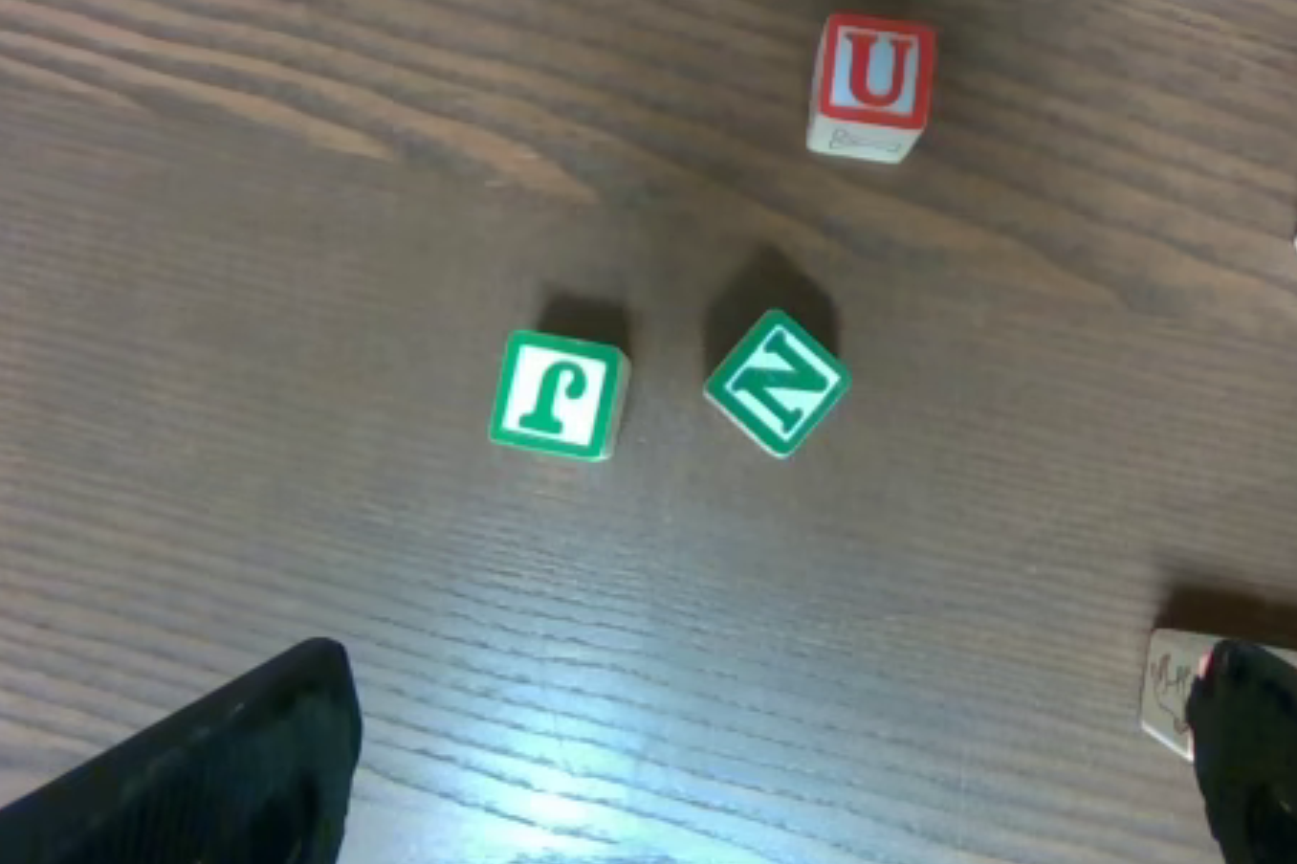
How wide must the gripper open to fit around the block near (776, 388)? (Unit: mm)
Looks like 29 millimeters.
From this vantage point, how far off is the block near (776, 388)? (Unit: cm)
Close to 24.6 centimeters.
